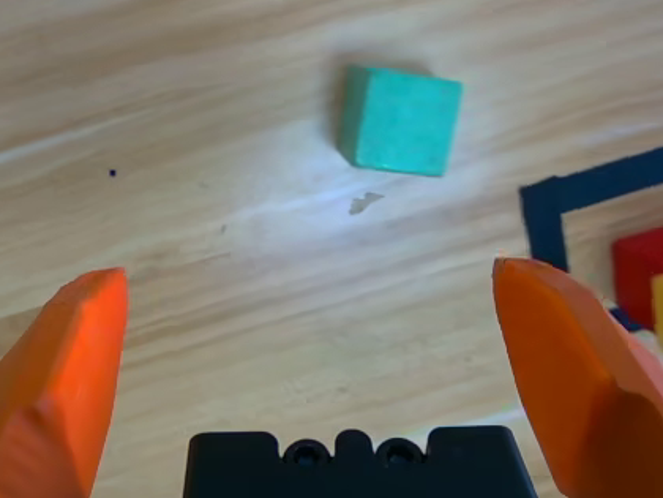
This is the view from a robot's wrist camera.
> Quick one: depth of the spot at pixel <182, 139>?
28.7 centimeters
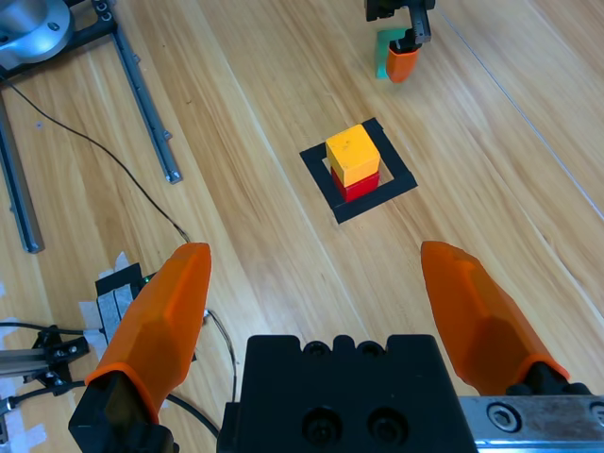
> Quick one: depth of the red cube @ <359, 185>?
39.9 centimeters
